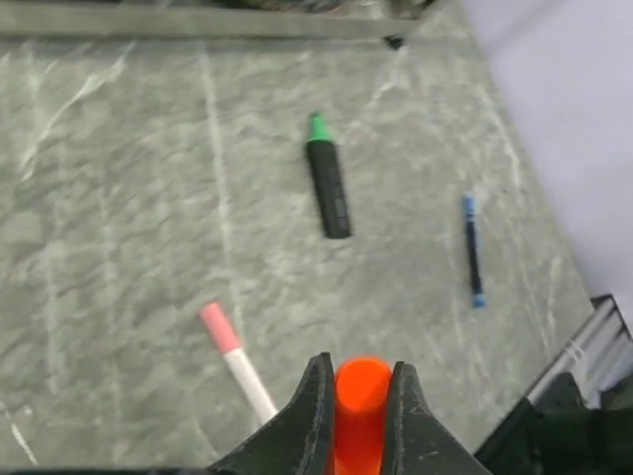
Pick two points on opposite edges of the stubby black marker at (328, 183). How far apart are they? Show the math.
Actual size ≈ 9.8 cm
Edges: (313, 114), (340, 238)
Size in the image = √((340 - 313)² + (238 - 114)²) = 127 px
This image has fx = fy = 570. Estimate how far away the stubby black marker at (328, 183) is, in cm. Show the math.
Depth = focal length · actual size / size in the image = 570 · 9.8 / 127 = 44.0 cm
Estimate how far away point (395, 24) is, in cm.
51.2
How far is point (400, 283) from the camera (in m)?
0.470
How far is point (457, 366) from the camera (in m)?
0.494
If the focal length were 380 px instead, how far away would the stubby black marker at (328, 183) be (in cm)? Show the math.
Depth = focal length · actual size / size in the image = 380 · 9.8 / 127 = 29.3 cm
